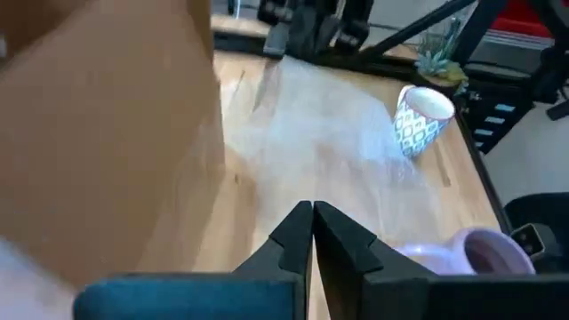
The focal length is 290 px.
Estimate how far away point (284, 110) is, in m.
0.586
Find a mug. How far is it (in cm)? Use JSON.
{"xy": [420, 127], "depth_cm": 52.0}
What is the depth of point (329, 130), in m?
0.563
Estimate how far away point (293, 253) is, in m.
0.065
